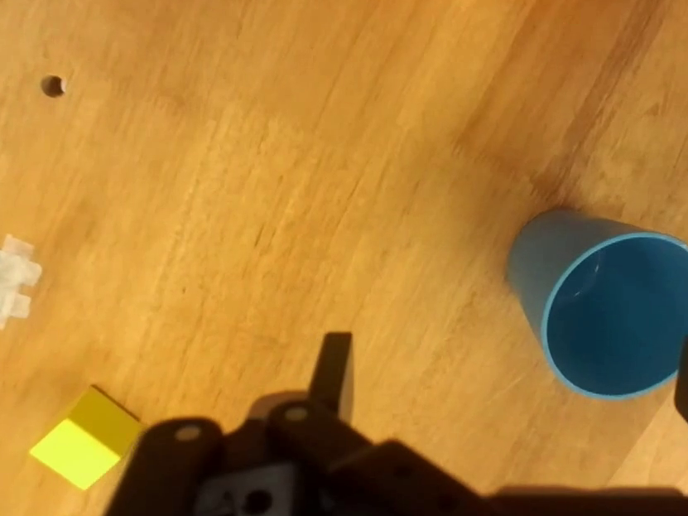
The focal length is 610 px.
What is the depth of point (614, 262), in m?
0.33
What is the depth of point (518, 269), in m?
0.30
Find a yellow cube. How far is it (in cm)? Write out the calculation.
Position in the image: (86, 443)
Endpoints: (63, 418), (113, 465)
Apparent size = √((113 - 63)² + (465 - 418)²) = 69 px
Actual size ≈ 3.4 cm
Depth = focal length · actual size / apparent size = 610 · 3.4 / 69 = 30.1 cm
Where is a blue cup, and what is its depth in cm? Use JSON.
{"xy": [608, 279], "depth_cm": 33.1}
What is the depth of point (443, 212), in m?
0.32
